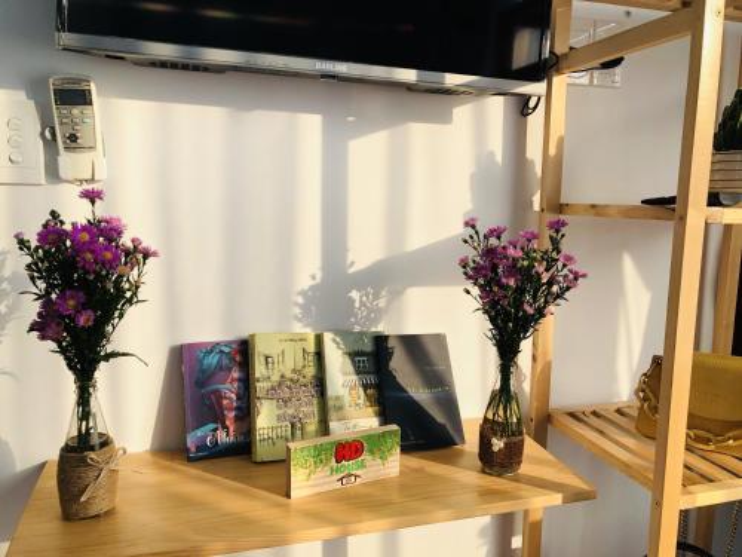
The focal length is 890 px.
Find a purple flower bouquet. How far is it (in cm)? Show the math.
Pixel: (83, 302)
Opposite edges: (83, 192), (83, 450)
Span in pixels = 450 − 192 = 258 px
Physical span ≈ 36.7 cm
Distance = focal length × physical span ÷ span in pixels = 890 × 36.7 ÷ 258 = 126.6 cm
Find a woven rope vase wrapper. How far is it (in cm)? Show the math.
Pixel: (88, 481)
Opposite edges: (66, 519), (110, 443)
Span in pixels = √((110 − 66)² + (519 − 443)²) = 88 px
Physical span ≈ 12.7 cm
Distance = focal length × physical span ÷ span in pixels = 890 × 12.7 ÷ 88 = 128.4 cm
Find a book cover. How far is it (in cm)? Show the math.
Pixel: (285, 392)
Opposite edges: (279, 459), (290, 333)
Span in pixels = √((290 − 279)² + (459 − 333)²) = 126 px
Physical span ≈ 21.4 cm
Distance = focal length × physical span ÷ span in pixels = 890 × 21.4 ÷ 126 = 151.2 cm
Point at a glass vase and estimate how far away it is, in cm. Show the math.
Pixel: (502, 427)
Opposite edges: (499, 474), (506, 361)
Span in pixels = √((506 − 499)² + (474 − 361)²) = 113 px
Physical span ≈ 18.5 cm
Distance = focal length × physical span ÷ span in pixels = 890 × 18.5 ÷ 113 = 145.7 cm
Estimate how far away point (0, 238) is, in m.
1.424
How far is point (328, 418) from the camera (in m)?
1.507
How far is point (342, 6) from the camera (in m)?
1.435
